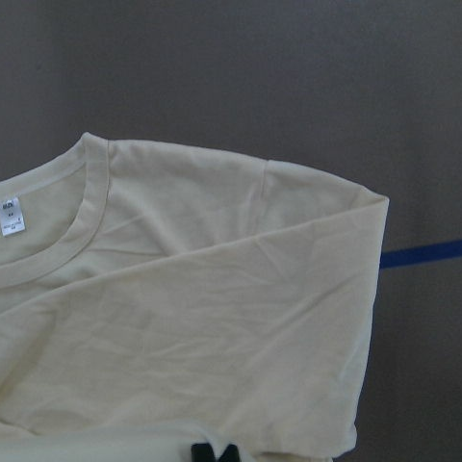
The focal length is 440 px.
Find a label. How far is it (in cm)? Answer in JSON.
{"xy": [9, 209], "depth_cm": 35.1}
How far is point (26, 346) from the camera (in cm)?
34.8
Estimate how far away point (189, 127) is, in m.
0.310
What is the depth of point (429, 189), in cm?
26.9
